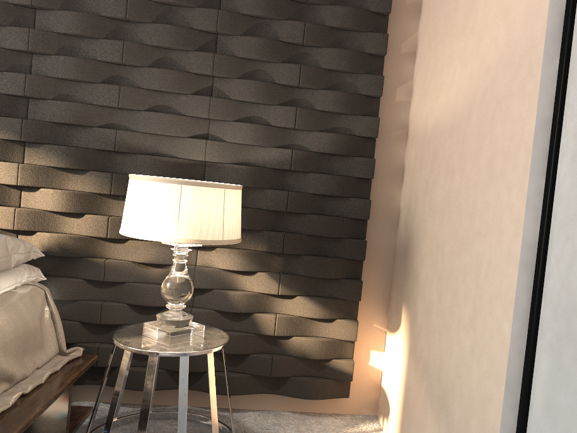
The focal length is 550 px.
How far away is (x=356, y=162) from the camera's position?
8.71ft

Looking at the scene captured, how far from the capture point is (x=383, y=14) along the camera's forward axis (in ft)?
8.66

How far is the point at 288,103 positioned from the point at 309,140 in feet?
0.66

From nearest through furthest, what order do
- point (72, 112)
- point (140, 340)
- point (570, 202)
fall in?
1. point (570, 202)
2. point (140, 340)
3. point (72, 112)

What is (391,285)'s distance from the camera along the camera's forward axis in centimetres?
276

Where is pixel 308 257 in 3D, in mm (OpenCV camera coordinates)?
(97, 197, 2673)

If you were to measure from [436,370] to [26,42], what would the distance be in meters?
2.22

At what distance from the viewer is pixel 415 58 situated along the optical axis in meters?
2.70

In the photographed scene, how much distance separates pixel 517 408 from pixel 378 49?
1.83 meters

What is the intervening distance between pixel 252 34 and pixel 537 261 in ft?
6.00

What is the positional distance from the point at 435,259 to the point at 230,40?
1415mm

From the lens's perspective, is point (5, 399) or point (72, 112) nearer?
point (5, 399)

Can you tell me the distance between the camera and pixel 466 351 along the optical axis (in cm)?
158

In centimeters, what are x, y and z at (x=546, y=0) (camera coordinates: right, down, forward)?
(61, -51, 126)

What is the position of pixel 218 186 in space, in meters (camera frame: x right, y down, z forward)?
(-0.26, -0.11, 2.10)

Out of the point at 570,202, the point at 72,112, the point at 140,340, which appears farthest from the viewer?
the point at 72,112

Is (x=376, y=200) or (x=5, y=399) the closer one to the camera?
(x=5, y=399)

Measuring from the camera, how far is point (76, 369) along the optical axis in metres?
2.45

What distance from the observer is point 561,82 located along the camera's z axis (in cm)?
123

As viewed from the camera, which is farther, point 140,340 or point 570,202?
point 140,340

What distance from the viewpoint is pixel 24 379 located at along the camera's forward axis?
225 cm

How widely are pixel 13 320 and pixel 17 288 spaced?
1.05 feet

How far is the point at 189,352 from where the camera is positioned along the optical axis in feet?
6.92
